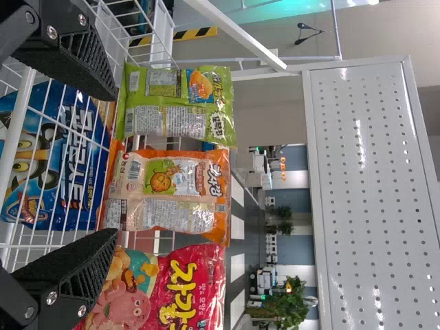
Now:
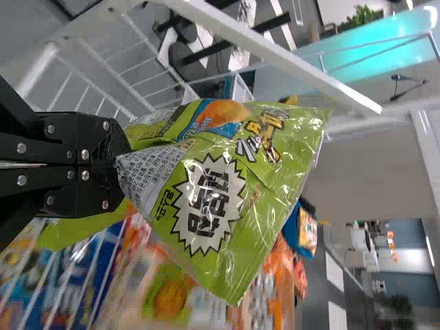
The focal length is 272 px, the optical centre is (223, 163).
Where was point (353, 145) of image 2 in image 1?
[263, 81]
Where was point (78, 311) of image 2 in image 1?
[83, 198]
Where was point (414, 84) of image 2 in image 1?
[313, 33]
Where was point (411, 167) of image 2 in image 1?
[303, 103]
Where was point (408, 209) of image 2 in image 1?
[297, 136]
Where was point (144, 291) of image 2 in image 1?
[142, 177]
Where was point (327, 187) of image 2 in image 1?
[239, 117]
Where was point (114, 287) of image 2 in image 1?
[119, 177]
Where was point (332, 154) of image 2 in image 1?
[245, 88]
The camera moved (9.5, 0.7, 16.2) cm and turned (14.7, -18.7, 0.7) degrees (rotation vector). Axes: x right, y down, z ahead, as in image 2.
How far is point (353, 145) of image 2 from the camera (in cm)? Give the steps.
In image 1: (263, 81)
Lens distortion: small
Corrected for the turn = (263, 81) rotated by (-14.7, 18.7, -0.7) degrees = (357, 148)
Parallax in x = 357 - 353 = 4 px, too small to triangulate
Estimated depth ≈ 150.9 cm
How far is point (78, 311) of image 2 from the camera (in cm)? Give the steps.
In image 1: (83, 198)
Lens distortion: small
Corrected for the turn = (83, 198) rotated by (-14.7, 18.7, -0.7) degrees = (178, 267)
Parallax in x = 178 - 78 = 100 px
Pixels from centre = 178 - 223 = -45 px
Depth = (focal length * move right - pixels from centre * move ahead) / parallax = (272 * 9.5 - (-45) * 16.2) / 100 = (2584 - (-729)) / 100 = 3313 / 100 = 33.1 cm
